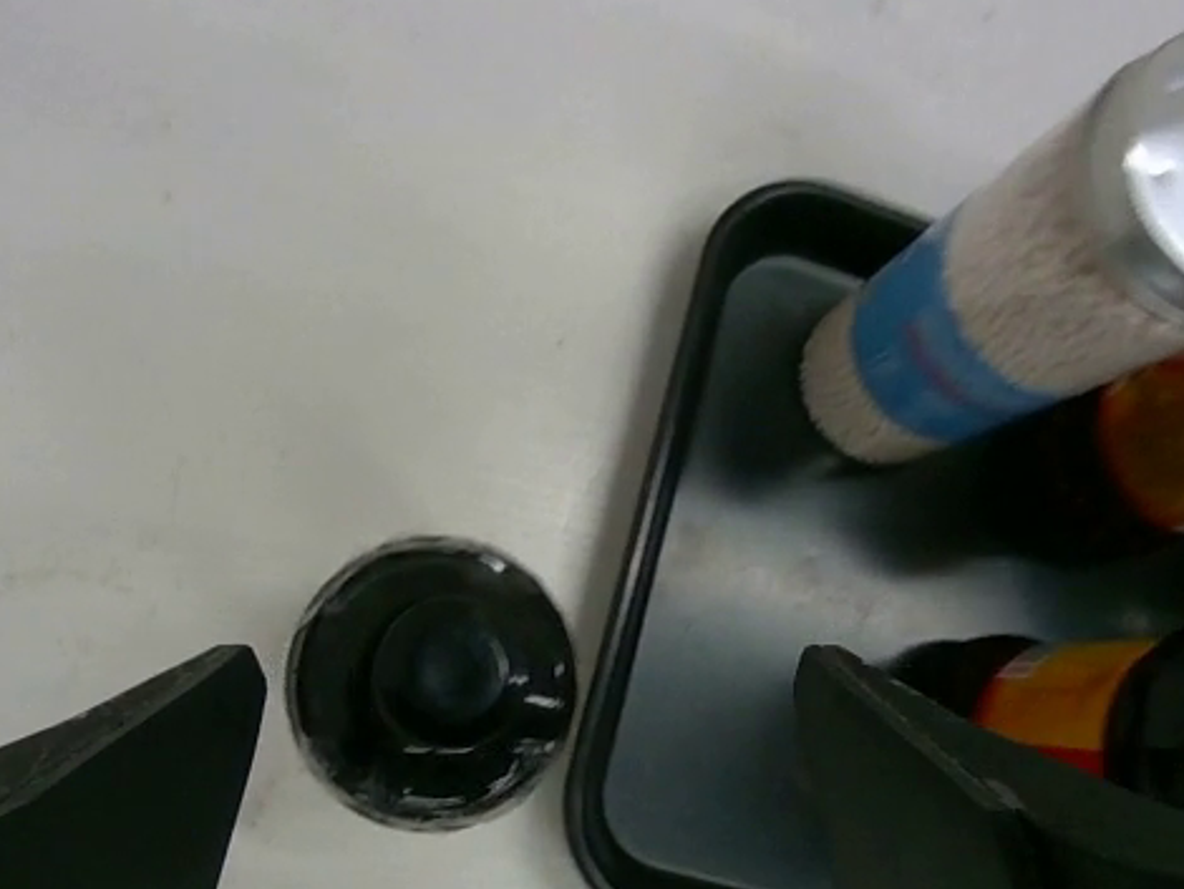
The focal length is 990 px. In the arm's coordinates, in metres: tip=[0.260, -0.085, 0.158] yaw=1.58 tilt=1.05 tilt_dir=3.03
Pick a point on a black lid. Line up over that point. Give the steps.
Black lid: pixel (432, 658)
Where the gripper would land: (508, 673)
Error right in the image ≈ -0.013 m
Error up in the image ≈ 0.002 m
Image right, in the arm's axes = (cos(yaw), sin(yaw)) = (cos(1.58), sin(1.58)) = (-0.009, 1.000)
Image up, in the arm's axes = (-sin(yaw), cos(yaw)) = (-1.000, -0.009)
Move = error right · image right + error up · image up = -0.013 · (-0.009, 1.000) + 0.002 · (-1.000, -0.009) = (-0.002, -0.013) m
Target = tip + move = (0.260, -0.085) + (-0.002, -0.013) = (0.258, -0.098) m
Distance to move = √((-0.002)² + (-0.013)²) = 0.013 m
Lined up to begin with (within 0.02 m)? 0.013 < 0.02, so yes
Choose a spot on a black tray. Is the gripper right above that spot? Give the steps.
Black tray: pixel (772, 547)
Where the gripper would land: (508, 673)
Error right in the image ≈ 0.108 m
Error up in the image ≈ 0.047 m
Image right, in the arm's axes = (cos(yaw), sin(yaw)) = (cos(1.58), sin(1.58)) = (-0.009, 1.000)
Image up, in the arm's axes = (-sin(yaw), cos(yaw)) = (-1.000, -0.009)
Move = error right · image right + error up · image up = 0.108 · (-0.009, 1.000) + 0.047 · (-1.000, -0.009) = (-0.048, 0.108) m
Target = tip + move = (0.260, -0.085) + (-0.048, 0.108) = (0.212, 0.023) m
Distance to move = √((-0.048)² + 0.108²) = 0.118 m
Lined up (within 0.02 m)? 0.118 ≥ 0.02, so no
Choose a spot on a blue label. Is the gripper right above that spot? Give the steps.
Blue label: pixel (930, 381)
Where the gripper would land: (508, 673)
Error right in the image ≈ 0.126 m
Error up in the image ≈ 0.082 m
Image right, in the arm's axes = (cos(yaw), sin(yaw)) = (cos(1.58), sin(1.58)) = (-0.009, 1.000)
Image up, in the arm's axes = (-sin(yaw), cos(yaw)) = (-1.000, -0.009)
Move = error right · image right + error up · image up = 0.126 · (-0.009, 1.000) + 0.082 · (-1.000, -0.009) = (-0.083, 0.125) m
Target = tip + move = (0.260, -0.085) + (-0.083, 0.125) = (0.177, 0.040) m
Distance to move = √((-0.083)² + 0.125²) = 0.150 m
Lined up (within 0.02 m)? 0.150 ≥ 0.02, so no
